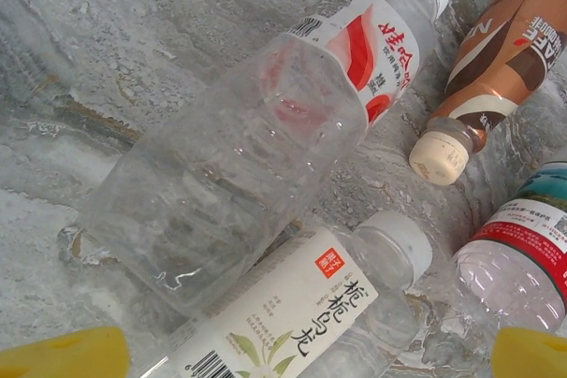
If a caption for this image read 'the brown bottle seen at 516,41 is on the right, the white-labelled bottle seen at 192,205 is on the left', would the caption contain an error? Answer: no
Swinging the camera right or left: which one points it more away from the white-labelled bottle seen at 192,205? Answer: right
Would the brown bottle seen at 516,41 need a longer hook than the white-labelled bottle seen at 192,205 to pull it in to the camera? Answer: yes
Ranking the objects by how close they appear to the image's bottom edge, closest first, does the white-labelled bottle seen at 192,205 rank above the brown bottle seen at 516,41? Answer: yes
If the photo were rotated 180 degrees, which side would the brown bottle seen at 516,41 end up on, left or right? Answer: left
